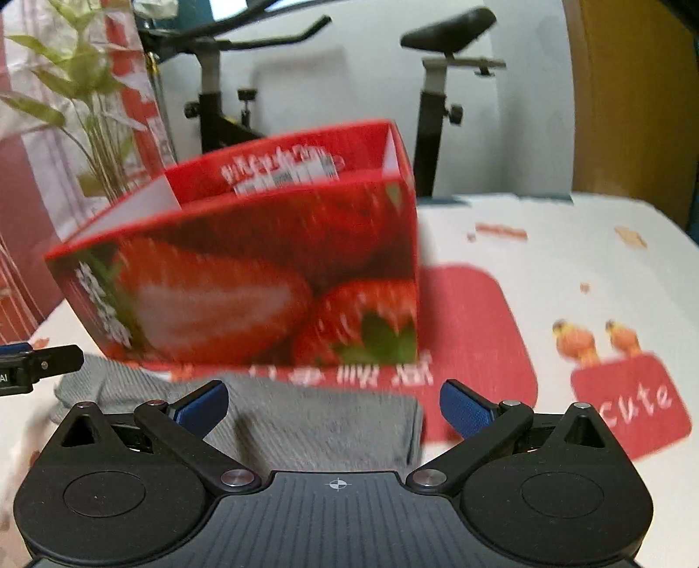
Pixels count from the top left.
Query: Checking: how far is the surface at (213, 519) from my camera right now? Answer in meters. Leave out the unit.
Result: 0.043
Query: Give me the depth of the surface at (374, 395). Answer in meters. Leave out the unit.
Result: 0.183
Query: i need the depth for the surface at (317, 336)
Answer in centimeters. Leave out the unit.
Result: 20.9
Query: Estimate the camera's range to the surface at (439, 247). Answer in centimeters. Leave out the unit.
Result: 33.3
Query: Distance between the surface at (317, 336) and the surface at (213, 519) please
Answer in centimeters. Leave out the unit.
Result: 16.7
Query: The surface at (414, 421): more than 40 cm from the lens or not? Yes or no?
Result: No.
